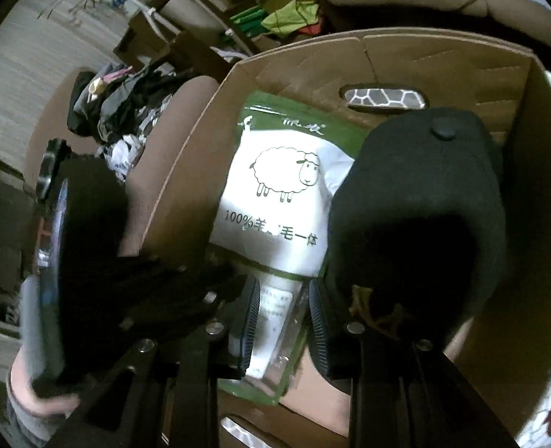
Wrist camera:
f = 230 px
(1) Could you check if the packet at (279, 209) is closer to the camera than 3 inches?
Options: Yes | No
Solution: No
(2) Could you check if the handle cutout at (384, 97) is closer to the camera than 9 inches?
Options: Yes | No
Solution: Yes
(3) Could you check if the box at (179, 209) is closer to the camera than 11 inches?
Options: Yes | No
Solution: Yes
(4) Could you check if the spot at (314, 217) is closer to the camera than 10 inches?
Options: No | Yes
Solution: Yes
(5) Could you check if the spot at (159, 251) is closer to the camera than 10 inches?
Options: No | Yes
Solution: Yes
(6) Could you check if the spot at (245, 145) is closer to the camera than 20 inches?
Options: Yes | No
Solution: Yes
